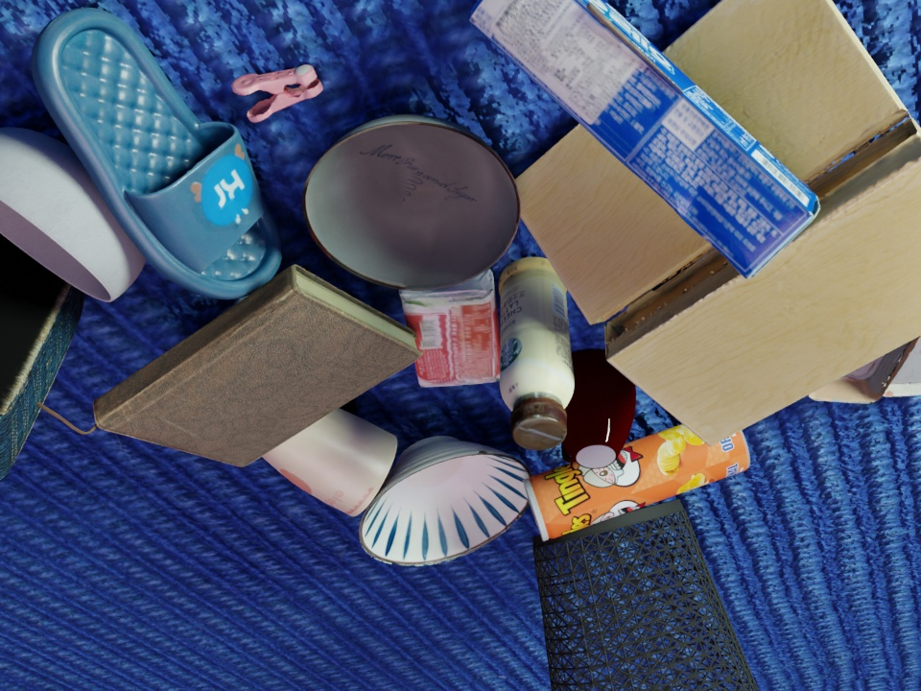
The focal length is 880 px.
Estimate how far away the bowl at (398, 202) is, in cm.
62.5
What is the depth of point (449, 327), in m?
0.730
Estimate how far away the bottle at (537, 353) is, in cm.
67.7
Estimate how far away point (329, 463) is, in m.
0.781
